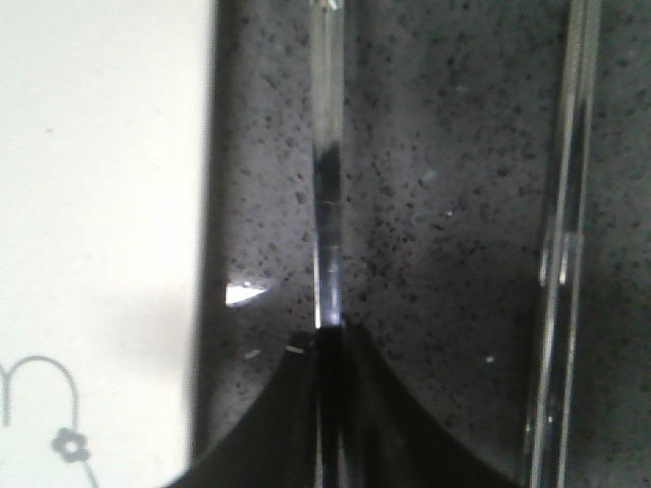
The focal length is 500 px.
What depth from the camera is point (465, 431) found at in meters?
0.145

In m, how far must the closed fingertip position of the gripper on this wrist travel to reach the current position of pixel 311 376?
0.027

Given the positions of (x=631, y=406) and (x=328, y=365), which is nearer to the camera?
(x=328, y=365)

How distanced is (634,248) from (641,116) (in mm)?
35

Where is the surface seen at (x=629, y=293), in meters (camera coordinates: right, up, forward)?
(0.084, -0.017, 0.138)

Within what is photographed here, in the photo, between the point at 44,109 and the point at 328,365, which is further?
the point at 44,109

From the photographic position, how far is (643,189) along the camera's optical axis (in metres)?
0.136

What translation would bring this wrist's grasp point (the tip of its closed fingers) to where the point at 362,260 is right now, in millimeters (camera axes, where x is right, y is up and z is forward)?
(9, 24, 26)

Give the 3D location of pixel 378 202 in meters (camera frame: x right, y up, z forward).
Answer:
(0.016, 0.008, 0.141)

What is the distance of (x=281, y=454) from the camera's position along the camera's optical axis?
68 mm

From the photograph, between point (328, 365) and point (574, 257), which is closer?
point (328, 365)

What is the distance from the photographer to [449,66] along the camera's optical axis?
0.136 meters

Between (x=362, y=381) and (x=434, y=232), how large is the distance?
2.50 inches

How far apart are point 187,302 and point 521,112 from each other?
0.107 meters

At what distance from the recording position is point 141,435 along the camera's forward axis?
0.151 meters

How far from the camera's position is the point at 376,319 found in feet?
0.473

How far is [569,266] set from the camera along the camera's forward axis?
0.138m

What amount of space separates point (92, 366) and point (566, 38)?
0.532ft

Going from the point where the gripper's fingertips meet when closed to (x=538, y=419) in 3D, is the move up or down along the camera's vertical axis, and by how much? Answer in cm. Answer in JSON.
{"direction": "down", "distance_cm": 2.1}

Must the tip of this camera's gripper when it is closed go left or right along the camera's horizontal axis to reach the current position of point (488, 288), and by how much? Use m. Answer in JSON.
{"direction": "right", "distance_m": 0.044}

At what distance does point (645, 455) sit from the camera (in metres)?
0.142

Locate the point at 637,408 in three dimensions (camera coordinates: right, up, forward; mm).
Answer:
(88, -49, 141)

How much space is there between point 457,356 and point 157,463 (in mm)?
95

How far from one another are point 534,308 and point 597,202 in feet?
0.109

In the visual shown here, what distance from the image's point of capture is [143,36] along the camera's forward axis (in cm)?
14.0
